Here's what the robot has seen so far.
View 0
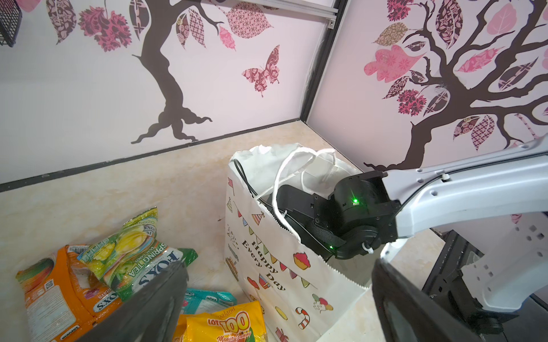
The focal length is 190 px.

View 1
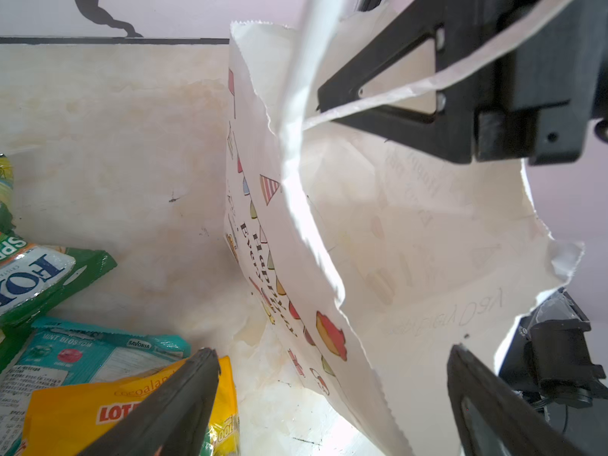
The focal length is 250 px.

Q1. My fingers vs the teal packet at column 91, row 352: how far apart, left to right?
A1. The left-right offset of the teal packet at column 91, row 352 with respect to the end effector is 21.4cm to the left.

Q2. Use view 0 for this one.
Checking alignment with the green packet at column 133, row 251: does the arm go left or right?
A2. To bring the tool in line with the green packet at column 133, row 251, nudge it left.

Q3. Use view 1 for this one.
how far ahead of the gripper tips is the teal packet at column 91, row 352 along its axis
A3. Depth-wise, along the approach, the teal packet at column 91, row 352 lies in front of the fingers by 9.6cm.

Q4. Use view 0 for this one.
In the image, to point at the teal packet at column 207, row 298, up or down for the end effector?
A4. In the camera picture, the jaws need to travel toward the teal packet at column 207, row 298 by going down.

